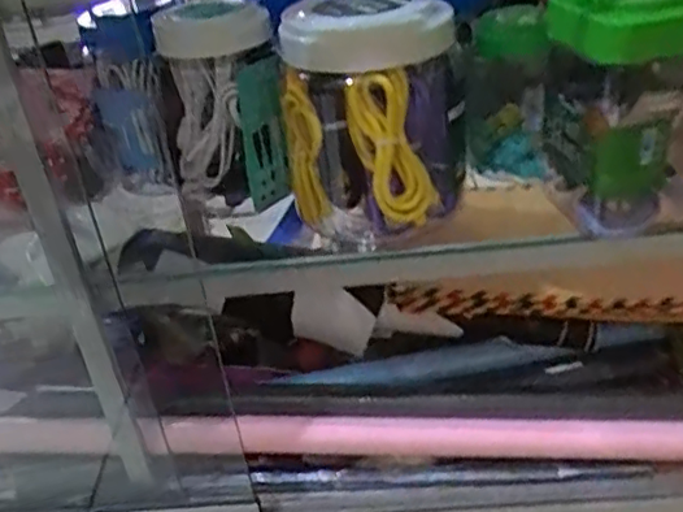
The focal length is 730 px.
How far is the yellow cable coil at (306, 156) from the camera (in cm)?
59.9
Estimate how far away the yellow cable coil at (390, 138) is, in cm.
53.4
